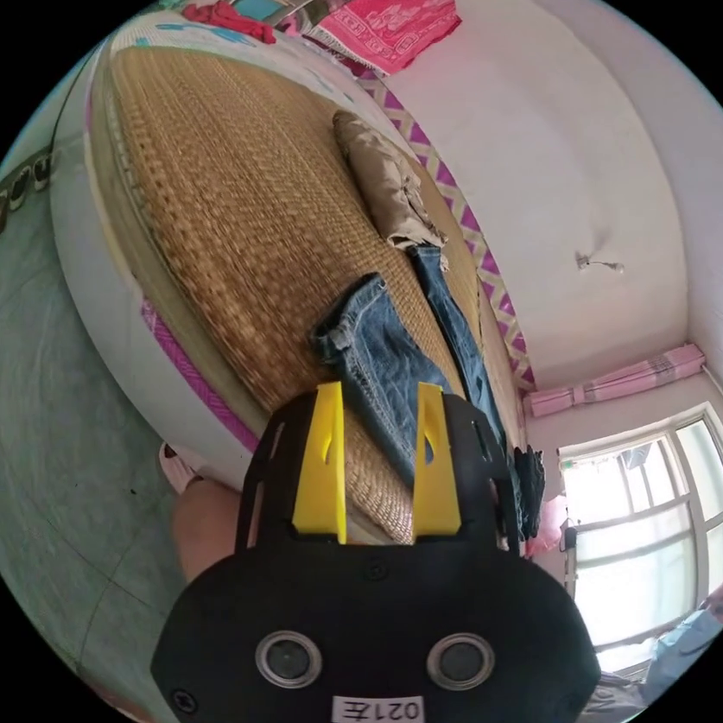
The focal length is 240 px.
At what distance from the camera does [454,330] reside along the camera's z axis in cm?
55.4

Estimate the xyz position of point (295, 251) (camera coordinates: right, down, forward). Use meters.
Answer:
(-0.069, -0.113, 0.235)

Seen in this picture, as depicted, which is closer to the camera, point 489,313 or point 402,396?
point 402,396

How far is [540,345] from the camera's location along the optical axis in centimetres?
224.2

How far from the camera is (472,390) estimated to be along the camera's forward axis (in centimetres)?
58.7

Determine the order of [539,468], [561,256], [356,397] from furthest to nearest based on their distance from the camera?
[561,256] > [539,468] > [356,397]

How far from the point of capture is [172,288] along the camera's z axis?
0.131 meters

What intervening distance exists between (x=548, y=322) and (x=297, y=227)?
2.749 m

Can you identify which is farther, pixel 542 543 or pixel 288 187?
pixel 542 543

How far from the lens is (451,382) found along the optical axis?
489 mm

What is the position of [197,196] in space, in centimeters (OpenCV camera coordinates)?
(-14.0, -14.0, 15.2)

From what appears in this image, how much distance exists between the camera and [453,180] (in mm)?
1769

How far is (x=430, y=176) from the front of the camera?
180.5 cm

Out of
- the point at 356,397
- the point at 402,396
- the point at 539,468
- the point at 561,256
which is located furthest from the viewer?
the point at 561,256

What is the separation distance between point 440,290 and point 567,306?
7.585 ft

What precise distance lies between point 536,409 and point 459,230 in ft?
6.725

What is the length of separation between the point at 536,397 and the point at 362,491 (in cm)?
287.0

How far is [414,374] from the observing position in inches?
12.41

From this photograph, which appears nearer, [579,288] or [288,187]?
[288,187]

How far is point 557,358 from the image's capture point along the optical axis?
2212mm

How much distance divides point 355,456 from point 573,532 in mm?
2374

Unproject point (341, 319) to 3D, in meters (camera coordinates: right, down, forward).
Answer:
(-0.018, -0.038, 0.219)

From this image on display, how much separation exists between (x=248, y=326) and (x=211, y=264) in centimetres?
5.6
